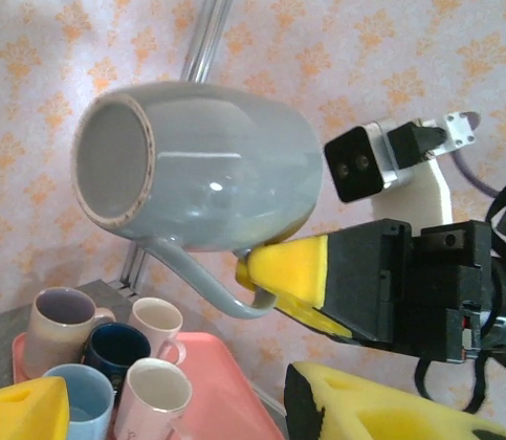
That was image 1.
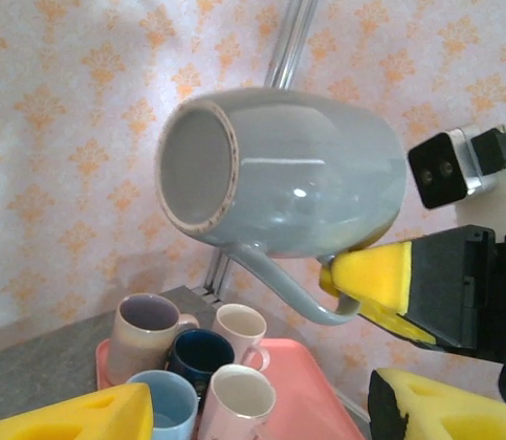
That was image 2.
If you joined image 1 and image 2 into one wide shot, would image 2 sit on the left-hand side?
Yes
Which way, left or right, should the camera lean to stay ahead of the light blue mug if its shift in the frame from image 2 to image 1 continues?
Left
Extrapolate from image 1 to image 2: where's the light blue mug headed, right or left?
Right
